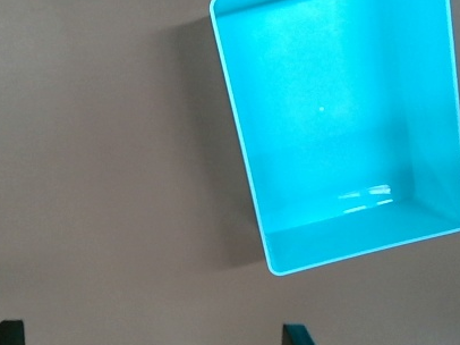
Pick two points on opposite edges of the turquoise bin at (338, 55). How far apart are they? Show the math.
Physical span ≈ 25.0 cm
Edge pixels: (238, 133), (456, 83)
Span in the image = √((456 − 238)² + (133 − 83)²) = 224 px
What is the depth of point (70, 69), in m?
0.55
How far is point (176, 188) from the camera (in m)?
0.59
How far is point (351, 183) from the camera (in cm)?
59.3
